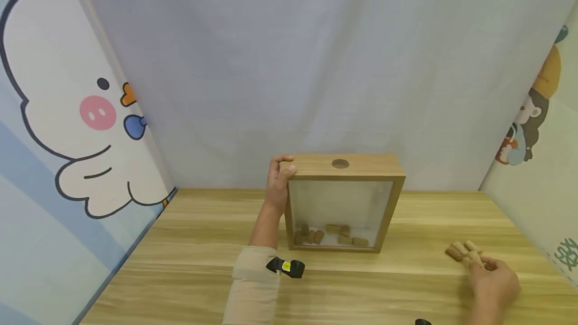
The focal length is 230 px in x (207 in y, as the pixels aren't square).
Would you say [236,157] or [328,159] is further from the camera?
[236,157]

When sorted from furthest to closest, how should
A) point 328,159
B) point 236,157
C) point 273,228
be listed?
point 236,157 → point 328,159 → point 273,228

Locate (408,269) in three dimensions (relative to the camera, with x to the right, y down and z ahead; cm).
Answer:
(25.9, 26.3, 51.5)

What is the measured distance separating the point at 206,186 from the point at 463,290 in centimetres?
77.0

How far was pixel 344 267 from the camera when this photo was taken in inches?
20.78

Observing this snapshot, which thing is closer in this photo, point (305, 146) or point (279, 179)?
point (279, 179)

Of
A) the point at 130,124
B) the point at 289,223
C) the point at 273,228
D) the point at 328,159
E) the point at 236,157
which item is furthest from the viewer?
the point at 236,157

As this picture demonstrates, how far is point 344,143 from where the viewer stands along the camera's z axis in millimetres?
679

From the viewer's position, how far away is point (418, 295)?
0.470m

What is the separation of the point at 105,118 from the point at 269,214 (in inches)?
19.28

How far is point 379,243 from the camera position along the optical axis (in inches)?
21.23

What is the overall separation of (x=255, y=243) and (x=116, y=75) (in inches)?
22.56

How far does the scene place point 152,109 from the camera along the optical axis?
66.2 cm

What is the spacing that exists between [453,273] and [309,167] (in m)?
0.416

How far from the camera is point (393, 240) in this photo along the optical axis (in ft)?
1.934

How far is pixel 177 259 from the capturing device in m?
0.567

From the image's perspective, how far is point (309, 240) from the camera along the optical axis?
0.580 meters

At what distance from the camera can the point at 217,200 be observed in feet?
2.535

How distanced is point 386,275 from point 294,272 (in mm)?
240

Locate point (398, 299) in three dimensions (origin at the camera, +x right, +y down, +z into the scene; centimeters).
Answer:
(21.4, 30.6, 46.5)

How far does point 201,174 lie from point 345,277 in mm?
573

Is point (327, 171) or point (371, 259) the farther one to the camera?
point (371, 259)

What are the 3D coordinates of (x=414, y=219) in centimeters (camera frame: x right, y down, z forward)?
(34.0, 17.3, 64.3)
